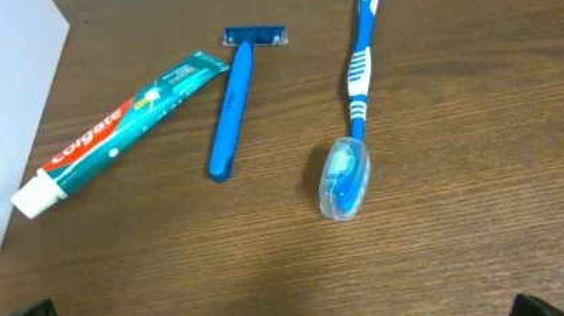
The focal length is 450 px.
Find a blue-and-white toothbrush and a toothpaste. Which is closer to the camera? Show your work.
Blue-and-white toothbrush: pixel (342, 181), depth: about 20.7 cm
Toothpaste: pixel (75, 164), depth: about 24.3 cm
Depths: 20.7 < 24.3
Closer to the camera: blue-and-white toothbrush
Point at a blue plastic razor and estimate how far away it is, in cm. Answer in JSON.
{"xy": [245, 37], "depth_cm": 29.4}
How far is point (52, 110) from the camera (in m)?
0.298
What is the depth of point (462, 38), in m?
0.268
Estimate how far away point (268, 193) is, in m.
0.232
